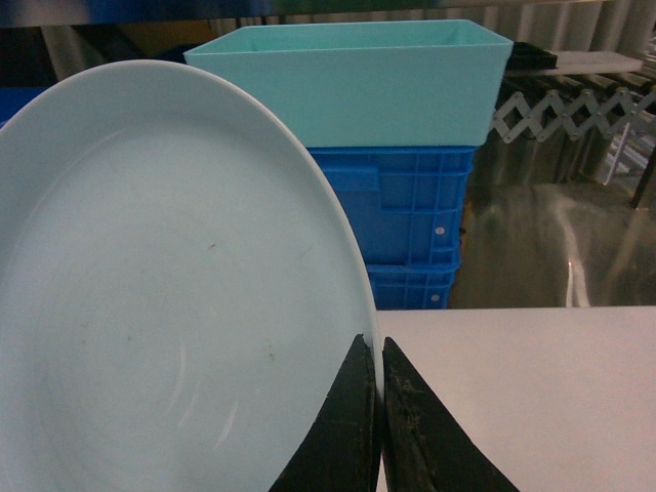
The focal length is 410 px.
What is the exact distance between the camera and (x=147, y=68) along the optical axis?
0.116 m

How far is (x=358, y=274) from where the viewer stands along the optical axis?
3.55 inches

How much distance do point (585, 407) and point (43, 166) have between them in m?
0.492

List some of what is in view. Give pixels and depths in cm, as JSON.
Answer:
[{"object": "blue tray", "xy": [400, 210], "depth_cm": 48.9}]

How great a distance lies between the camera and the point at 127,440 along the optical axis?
0.432ft

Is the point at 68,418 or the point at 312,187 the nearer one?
the point at 312,187

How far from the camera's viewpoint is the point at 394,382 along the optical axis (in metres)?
0.080

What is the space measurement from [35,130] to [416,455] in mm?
152

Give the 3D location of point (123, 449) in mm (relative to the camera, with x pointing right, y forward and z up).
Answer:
(-69, 131, -63)

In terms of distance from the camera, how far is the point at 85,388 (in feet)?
0.460

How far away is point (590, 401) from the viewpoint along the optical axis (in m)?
0.426

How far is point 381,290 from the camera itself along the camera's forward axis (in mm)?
560

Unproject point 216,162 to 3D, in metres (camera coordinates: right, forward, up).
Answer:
(-0.036, 0.125, 0.029)

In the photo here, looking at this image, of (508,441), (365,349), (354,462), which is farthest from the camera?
(508,441)

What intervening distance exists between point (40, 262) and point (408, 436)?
0.146 metres

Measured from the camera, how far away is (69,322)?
0.144 meters

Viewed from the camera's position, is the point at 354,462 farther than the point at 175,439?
No

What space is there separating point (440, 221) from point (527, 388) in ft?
0.690
